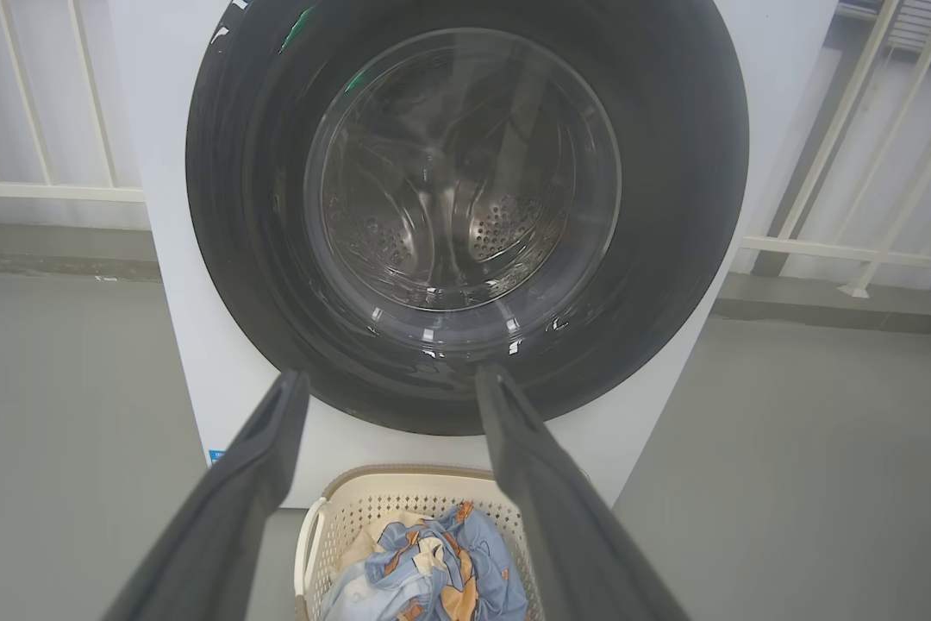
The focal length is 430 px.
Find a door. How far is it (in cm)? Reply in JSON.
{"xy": [681, 216], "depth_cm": 35.9}
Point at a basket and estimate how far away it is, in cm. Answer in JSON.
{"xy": [337, 518], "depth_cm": 50.5}
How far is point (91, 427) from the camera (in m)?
0.716
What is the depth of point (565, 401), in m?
0.446
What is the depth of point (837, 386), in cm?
95.2
